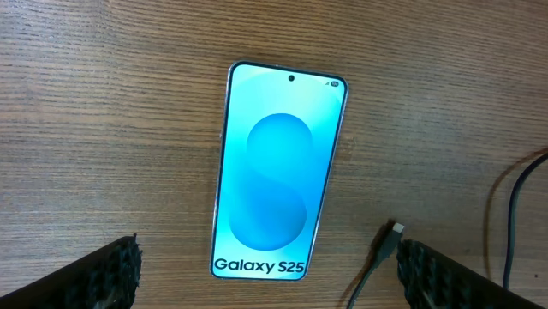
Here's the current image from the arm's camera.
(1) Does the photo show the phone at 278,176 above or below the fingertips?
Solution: Above.
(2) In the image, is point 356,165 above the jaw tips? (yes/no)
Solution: Yes.
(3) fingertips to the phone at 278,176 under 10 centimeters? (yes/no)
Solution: Yes.
